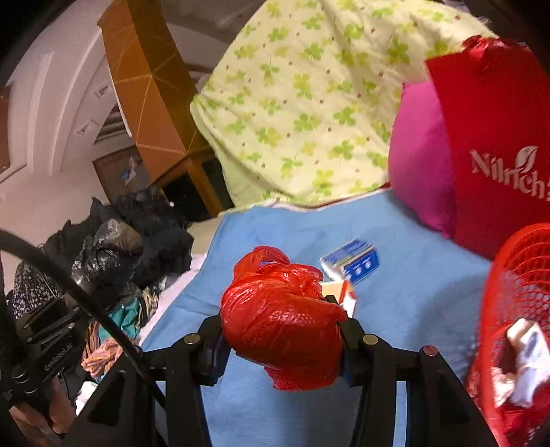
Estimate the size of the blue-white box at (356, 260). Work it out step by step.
Physical size ≈ 10.1 cm
Edge pixels: (328, 276), (376, 250)
Size in pixels = √((376 - 328)² + (276 - 250)²) = 55 px
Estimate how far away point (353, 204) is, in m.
0.66
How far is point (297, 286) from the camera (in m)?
0.10
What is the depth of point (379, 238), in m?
0.43
